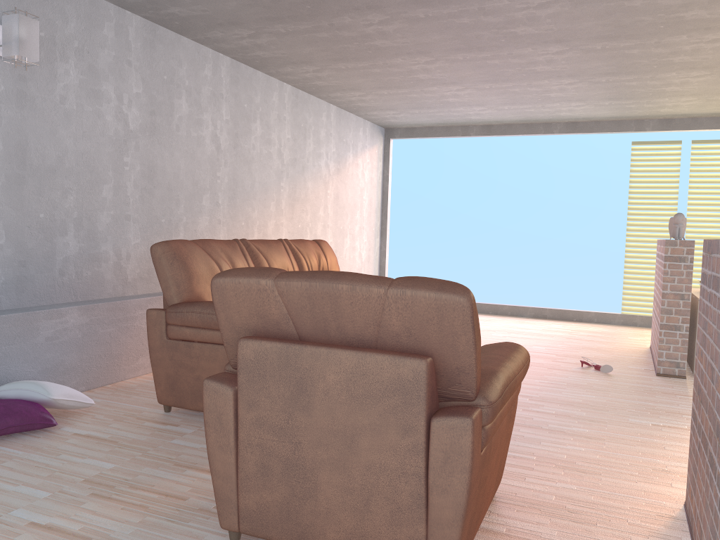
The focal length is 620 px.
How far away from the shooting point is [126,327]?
4.13 m

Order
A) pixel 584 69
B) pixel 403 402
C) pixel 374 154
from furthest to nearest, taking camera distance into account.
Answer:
pixel 374 154
pixel 584 69
pixel 403 402

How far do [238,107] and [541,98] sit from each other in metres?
3.12

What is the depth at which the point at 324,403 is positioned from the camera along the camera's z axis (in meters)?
1.83

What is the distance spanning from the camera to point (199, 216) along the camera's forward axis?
503 cm

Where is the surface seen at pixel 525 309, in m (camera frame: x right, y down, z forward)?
(2.13, 0.51, 8.03)

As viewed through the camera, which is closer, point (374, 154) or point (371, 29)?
point (371, 29)

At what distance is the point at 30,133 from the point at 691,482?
372 cm

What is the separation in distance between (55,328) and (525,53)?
3.89 m

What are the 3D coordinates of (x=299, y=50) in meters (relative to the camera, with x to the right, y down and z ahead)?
(-0.48, -1.76, 5.02)

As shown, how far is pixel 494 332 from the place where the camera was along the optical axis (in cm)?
667

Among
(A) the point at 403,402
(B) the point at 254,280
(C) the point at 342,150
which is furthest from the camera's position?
(C) the point at 342,150

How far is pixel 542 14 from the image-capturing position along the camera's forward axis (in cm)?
400

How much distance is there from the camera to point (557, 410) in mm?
3777

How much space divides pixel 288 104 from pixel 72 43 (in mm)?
2644

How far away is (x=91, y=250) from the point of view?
4.04 metres

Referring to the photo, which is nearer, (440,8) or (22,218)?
(22,218)

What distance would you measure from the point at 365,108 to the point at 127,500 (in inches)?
226

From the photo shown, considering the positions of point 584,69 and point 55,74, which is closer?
point 55,74

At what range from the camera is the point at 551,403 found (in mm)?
3929

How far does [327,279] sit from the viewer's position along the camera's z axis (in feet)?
5.94

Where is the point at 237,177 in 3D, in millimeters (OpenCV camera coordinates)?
(-1080, -814, 5488)

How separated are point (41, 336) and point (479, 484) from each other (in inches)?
108
